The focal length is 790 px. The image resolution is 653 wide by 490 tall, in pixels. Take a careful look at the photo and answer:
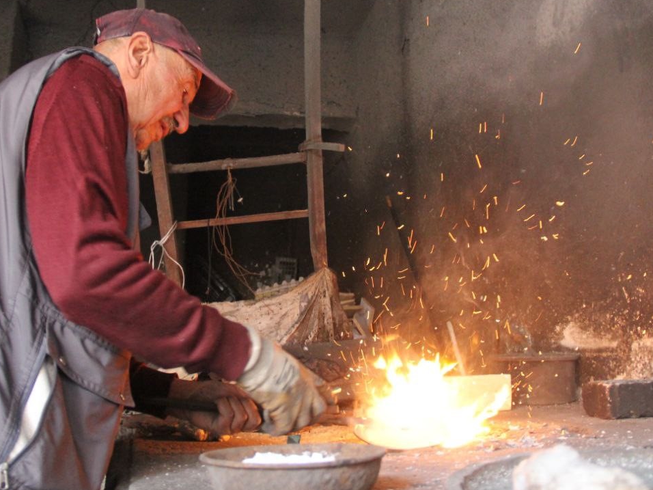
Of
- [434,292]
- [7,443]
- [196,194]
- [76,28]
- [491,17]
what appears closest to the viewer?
[7,443]

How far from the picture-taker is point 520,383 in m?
3.76

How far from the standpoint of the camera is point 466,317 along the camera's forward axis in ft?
16.1

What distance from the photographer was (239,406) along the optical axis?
2340 mm

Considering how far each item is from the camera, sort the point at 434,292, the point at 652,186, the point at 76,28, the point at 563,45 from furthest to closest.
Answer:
the point at 76,28
the point at 434,292
the point at 563,45
the point at 652,186

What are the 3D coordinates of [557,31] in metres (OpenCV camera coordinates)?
(1.14, -1.05, 3.90)

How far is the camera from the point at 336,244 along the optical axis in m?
7.72

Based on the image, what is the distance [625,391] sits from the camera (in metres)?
3.08

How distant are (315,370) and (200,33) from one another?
13.3ft

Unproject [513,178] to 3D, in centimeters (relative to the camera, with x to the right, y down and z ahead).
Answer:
(101, -36, 430)

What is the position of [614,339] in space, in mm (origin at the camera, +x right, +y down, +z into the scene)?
(1267, 418, 3520)

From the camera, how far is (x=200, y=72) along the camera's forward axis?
2.27 meters

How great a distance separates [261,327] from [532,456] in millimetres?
3412

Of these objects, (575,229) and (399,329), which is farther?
(399,329)

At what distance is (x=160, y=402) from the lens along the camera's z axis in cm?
239

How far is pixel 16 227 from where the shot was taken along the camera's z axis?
1.70 meters

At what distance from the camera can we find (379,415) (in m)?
2.86

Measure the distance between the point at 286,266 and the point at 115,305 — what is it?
7158mm

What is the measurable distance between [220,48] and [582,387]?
448 centimetres

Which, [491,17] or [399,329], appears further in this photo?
[399,329]

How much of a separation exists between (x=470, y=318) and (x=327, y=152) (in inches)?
129

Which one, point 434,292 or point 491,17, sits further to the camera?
point 434,292

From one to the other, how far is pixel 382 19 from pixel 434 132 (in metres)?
1.43
